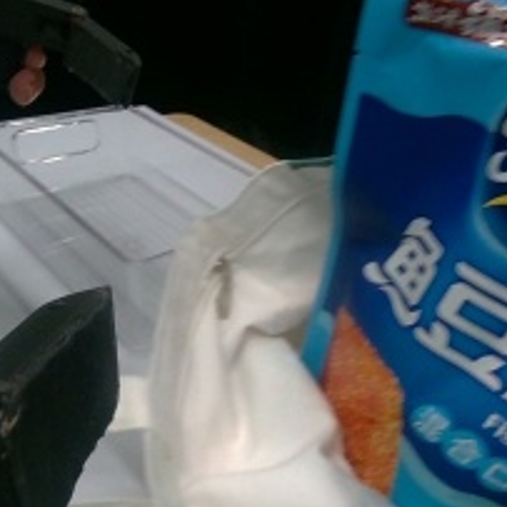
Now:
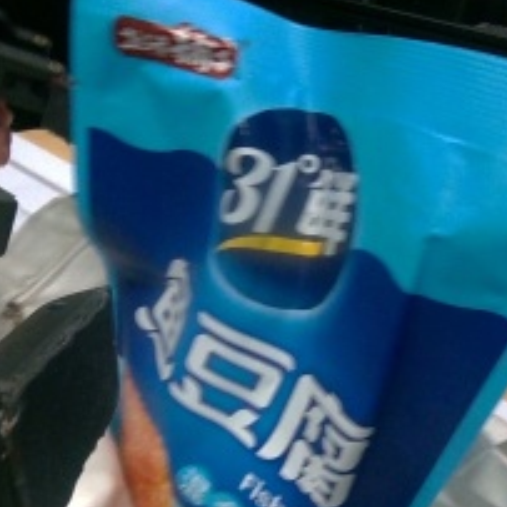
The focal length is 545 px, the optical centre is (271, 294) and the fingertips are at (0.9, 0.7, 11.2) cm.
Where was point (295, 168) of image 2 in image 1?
out of view
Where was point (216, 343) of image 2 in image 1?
[472, 292]
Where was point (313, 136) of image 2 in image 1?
out of view
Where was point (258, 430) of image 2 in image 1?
[504, 375]
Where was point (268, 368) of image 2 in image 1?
out of view
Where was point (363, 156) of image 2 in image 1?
out of view
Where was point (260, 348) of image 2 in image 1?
out of view
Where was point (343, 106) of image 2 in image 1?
out of view
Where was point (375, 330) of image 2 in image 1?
out of view
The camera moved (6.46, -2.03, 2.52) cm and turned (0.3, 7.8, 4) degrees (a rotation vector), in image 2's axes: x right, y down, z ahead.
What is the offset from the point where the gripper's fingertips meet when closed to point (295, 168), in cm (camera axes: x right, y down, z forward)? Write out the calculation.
Same point in image 1: out of view, so can't triangulate
Depth by eye ≈ 16.1 cm
Right of the camera = (x - centre x) · depth / focal length = (295 - 271) · 16.1 / 545 = 0.7 cm
Down from the camera = (y - centre y) · depth / focal length = (168 - 294) · 16.1 / 545 = -3.7 cm
From the fingertips = (right, down, depth) - fingertips = (0.7, -3.7, 16.1) - (0.9, 0.7, 11.2) = (-0.2, -4.4, 4.9) cm
Would the fingertips close on that exact spot? no
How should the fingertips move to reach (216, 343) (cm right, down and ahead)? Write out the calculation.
Same point in image 1: (472, 292)
Lens distortion: small
Without the rotation = (472, 292) rotated by (-0.3, -7.8, -4) degrees = (391, 284)
Shift in x = 391 - 216 = 175 px
Pixels from centre = 391 - 271 = 120 px
Depth = (focal length · move right - pixels from centre · move ahead) / shift = (545 · 6.46 - 120 · 2.52) / 175 = (3520.7 - 302.4) / 175 = 3218.3 / 175 = 18.4 cm
Right of the camera = (x - centre x) · depth / focal length = (216 - 271) · 18.4 / 545 = -1.9 cm
Down from the camera = (y - centre y) · depth / focal length = (343 - 294) · 18.4 / 545 = 1.7 cm
From the fingertips = (right, down, depth) - fingertips = (-1.9, 1.7, 18.4) - (0.9, 0.7, 11.2) = (-2.8, 1.0, 7.2) cm
Would the fingertips close on that exact spot? no
